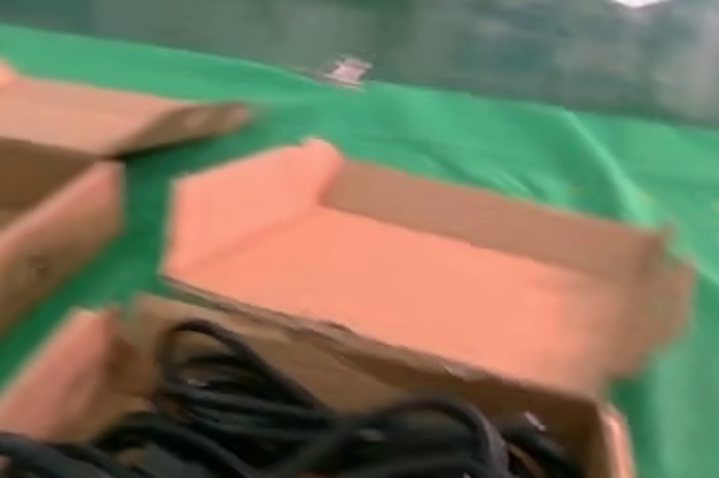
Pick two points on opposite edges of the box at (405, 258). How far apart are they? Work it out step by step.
Physical span ~ 26.4 cm
Opposite edges: (172, 198), (679, 330)
Span in the image = sqrt((679 - 172)**2 + (330 - 198)**2) = 524 px
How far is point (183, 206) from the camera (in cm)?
41.3
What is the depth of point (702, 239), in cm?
53.7
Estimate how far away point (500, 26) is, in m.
3.623
